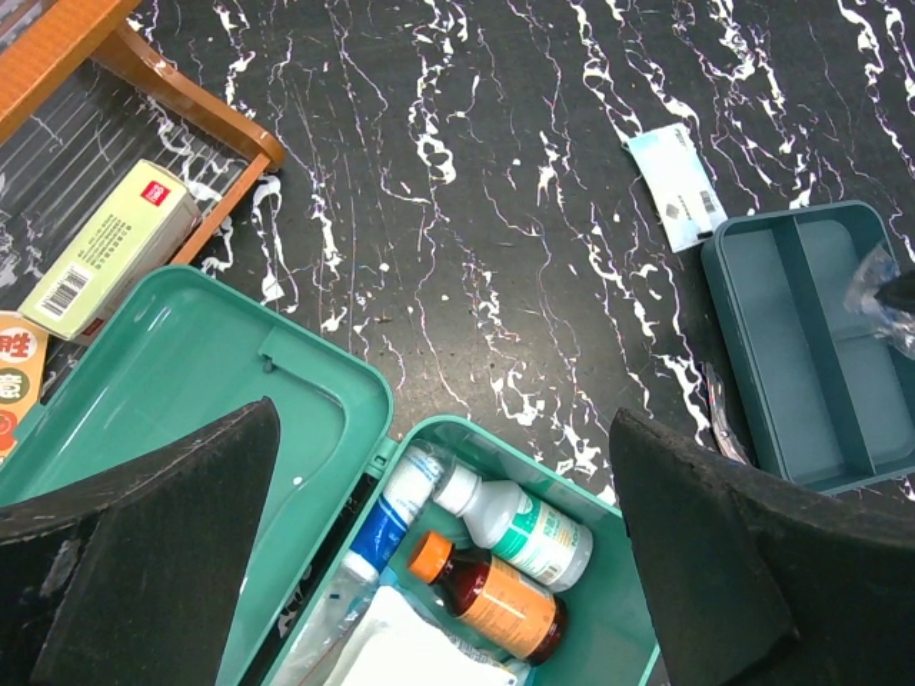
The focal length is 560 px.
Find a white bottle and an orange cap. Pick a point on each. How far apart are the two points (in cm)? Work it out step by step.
White bottle: at (509, 522), depth ~ 33.9 cm
Orange cap: at (433, 549), depth ~ 33.7 cm
Gap across the image ~ 4.8 cm
Depth gap = 33.9 - 33.7 = 0.2 cm
Distance = sqrt(gap across the image**2 + depth gap**2) = sqrt(4.8**2 + 0.2**2) = 4.8 cm
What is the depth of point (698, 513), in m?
0.096
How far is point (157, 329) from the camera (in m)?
0.307
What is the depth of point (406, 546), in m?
0.363
